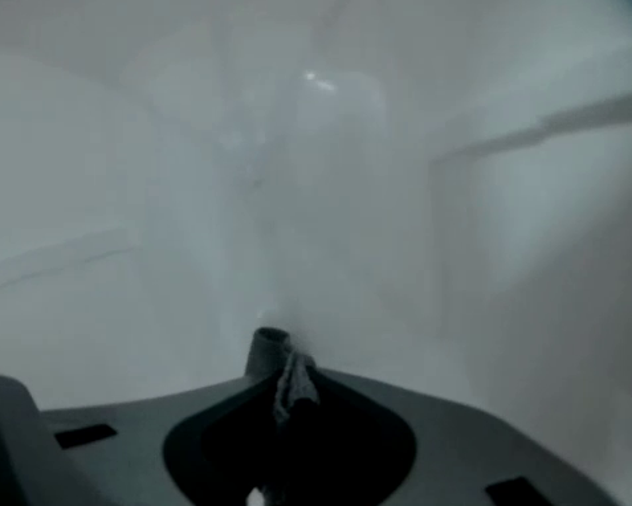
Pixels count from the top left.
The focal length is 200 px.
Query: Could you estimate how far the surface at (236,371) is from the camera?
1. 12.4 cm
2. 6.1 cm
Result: 1
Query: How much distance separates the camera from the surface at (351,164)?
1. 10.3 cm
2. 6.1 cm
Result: 1
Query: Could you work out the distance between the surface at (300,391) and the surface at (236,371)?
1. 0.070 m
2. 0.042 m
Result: 1
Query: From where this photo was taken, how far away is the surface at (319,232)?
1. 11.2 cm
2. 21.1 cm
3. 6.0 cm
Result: 1
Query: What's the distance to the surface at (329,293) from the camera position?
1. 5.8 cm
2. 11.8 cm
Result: 2
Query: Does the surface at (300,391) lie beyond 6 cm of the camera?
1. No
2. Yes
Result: 2
